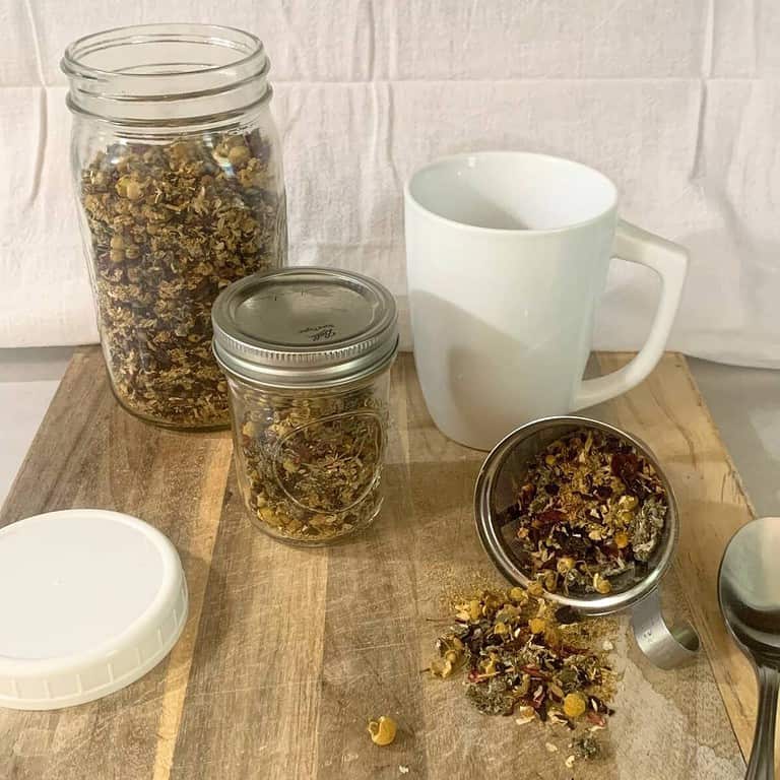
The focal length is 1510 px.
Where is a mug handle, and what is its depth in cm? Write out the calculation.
Location: (663, 317)
Opposite edges: (616, 394), (661, 238)
Span in pixels = sqrt((661 - 616)^2 + (394 - 238)^2) = 162 px
True span ≈ 7.0 cm
Distance = focal length * true span / span in pixels = 1510 * 7.0 / 162 = 65.2 cm
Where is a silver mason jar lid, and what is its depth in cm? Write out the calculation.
Location: (305, 327)
Opposite edges: (215, 329), (396, 325)
Span in pixels = sqrt((396 - 215)^2 + (329 - 325)^2) = 181 px
True span ≈ 7.1 cm
Distance = focal length * true span / span in pixels = 1510 * 7.1 / 181 = 59.2 cm
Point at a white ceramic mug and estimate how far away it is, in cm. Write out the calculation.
Location: (520, 287)
Opposite edges: (492, 446), (532, 155)
Span in pixels = sqrt((532 - 492)^2 + (446 - 155)^2) = 294 px
True span ≈ 12.6 cm
Distance = focal length * true span / span in pixels = 1510 * 12.6 / 294 = 64.7 cm
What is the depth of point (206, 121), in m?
0.626
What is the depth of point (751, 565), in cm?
58.9
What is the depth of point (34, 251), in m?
0.757
